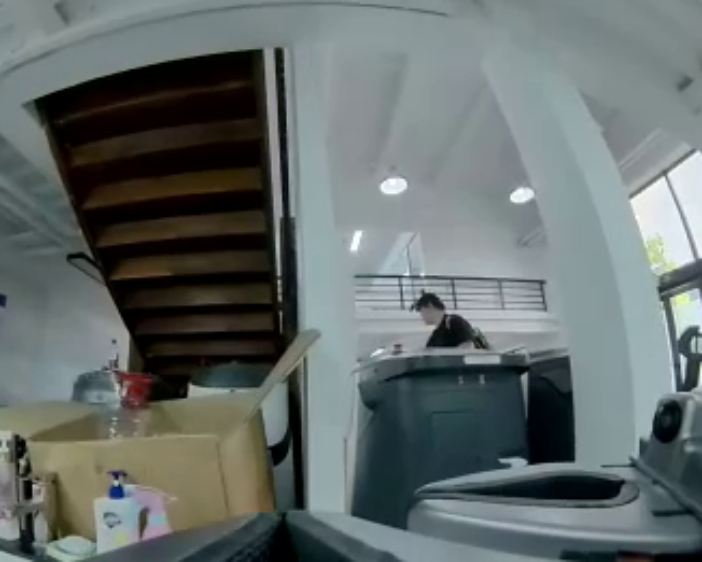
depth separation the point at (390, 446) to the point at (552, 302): 351 cm
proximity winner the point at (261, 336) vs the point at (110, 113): the point at (110, 113)
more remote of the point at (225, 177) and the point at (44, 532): the point at (225, 177)
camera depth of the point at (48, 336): 244 cm
